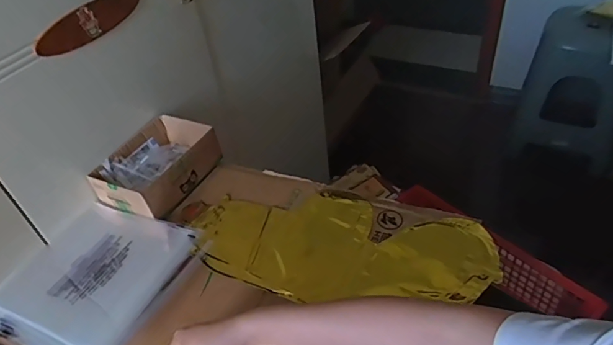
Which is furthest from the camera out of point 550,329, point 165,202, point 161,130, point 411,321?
point 161,130

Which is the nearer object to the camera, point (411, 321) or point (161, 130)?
point (411, 321)

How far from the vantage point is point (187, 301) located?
1.985ft

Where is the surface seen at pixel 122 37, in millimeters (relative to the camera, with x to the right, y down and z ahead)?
(-332, -244, 812)

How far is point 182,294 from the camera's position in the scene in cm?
61.5

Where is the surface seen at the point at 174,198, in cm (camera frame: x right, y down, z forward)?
(-22.0, 4.3, 74.6)

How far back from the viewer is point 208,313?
0.59 m

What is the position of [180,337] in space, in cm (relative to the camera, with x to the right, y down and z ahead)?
(-13.4, 17.5, 47.9)

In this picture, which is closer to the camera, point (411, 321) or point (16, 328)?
point (411, 321)

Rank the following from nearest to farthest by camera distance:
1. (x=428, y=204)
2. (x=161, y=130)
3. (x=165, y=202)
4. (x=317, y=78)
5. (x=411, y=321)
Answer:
(x=411, y=321), (x=165, y=202), (x=161, y=130), (x=428, y=204), (x=317, y=78)

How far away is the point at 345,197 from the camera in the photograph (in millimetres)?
739

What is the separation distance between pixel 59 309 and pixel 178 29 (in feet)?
1.75

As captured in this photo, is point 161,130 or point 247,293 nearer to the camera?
point 247,293

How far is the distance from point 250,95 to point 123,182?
0.68 m

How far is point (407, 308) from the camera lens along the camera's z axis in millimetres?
454

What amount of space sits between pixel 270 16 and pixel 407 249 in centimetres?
86.6

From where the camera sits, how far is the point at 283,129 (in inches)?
57.90

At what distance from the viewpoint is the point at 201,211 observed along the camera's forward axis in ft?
2.42

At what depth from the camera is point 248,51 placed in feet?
4.26

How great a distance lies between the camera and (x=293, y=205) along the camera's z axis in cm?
73.3

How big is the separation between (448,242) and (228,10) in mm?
879

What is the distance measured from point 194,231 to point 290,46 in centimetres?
82.7

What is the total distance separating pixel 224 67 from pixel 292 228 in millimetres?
747
